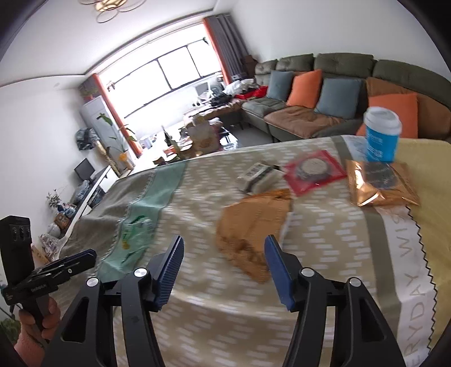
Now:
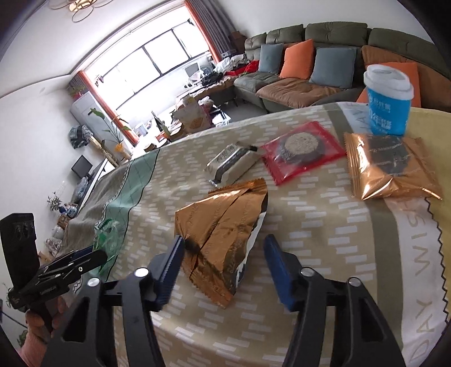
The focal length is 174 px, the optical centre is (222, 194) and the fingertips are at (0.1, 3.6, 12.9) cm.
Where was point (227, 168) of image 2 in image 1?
[256, 181]
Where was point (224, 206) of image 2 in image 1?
[263, 206]
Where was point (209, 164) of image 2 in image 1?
[240, 177]
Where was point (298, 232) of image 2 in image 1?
[314, 226]
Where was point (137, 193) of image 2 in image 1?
[166, 196]
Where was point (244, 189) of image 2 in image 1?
[274, 196]
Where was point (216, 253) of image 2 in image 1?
[258, 240]
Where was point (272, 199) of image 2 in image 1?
[294, 204]
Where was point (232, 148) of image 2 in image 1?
[260, 166]
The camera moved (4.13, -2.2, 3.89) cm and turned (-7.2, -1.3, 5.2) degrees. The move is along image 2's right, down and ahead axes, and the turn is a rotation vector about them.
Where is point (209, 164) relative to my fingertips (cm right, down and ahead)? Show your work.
Same point in image 1: (240, 177)
Lens distortion: small
Corrected for the turn = (240, 177) rotated by (7.2, 1.3, -5.2) degrees = (242, 153)
Disparity in x = 242 − 209 = 33 px
Pixels from centre = 242 − 222 = 20 px
Depth = (focal length × move right − pixels from centre × move ahead) / disparity = (174 × 4.13 − 20 × 3.89) / 33 = (718.62 − 77.8) / 33 = 640.82 / 33 = 19.4 cm
Right of the camera = (x − centre x) × depth / focal length = (209 − 222) × 19.4 / 174 = -1.4 cm
Down from the camera = (y − centre y) × depth / focal length = (164 − 194) × 19.4 / 174 = -3.3 cm
From the fingertips = (right, down, depth) − fingertips = (-1.4, -3.3, 19.4) − (0.1, 3.6, 12.9) = (-1.5, -6.9, 6.5) cm
Would the fingertips close on that exact spot? no
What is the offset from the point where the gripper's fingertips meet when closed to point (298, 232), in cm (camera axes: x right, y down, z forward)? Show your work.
Same point in image 1: (314, 226)
Lens distortion: noticeable, but triangulation still works here
Corrected for the turn = (314, 226) rotated by (7.2, 1.3, -5.2) degrees = (320, 195)
Disparity in y = 195 − 232 = -37 px
Pixels from centre = 195 − 194 = 1 px
Depth = (focal length × move down − pixels from centre × move ahead) / disparity = (174 × (-2.2) − 1 × 3.89) / (-37) = (-382.8 − 3.89) / (-37) = -386.69 / (-37) = 10.5 cm
Right of the camera ≈ 5.0 cm
Down from the camera ≈ 2.5 cm
From the fingertips = (right, down, depth) − fingertips = (5.0, 2.5, 10.5) − (0.1, 3.6, 12.9) = (4.9, -1.1, -2.4) cm
Would the fingertips close on that exact spot? maybe
